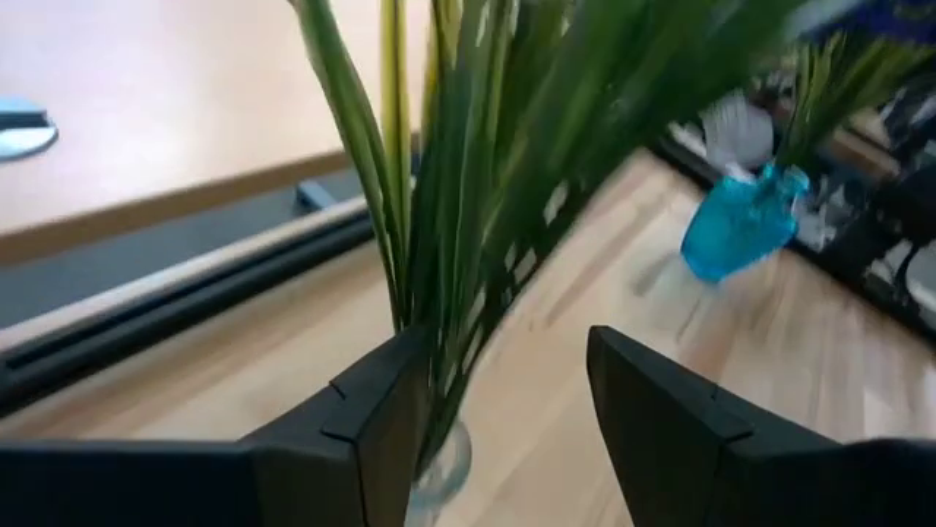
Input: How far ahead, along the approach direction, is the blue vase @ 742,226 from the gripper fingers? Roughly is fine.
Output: 14 in
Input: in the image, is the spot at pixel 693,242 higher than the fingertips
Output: yep
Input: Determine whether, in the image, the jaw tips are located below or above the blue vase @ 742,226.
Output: below
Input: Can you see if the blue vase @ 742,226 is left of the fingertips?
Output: nope
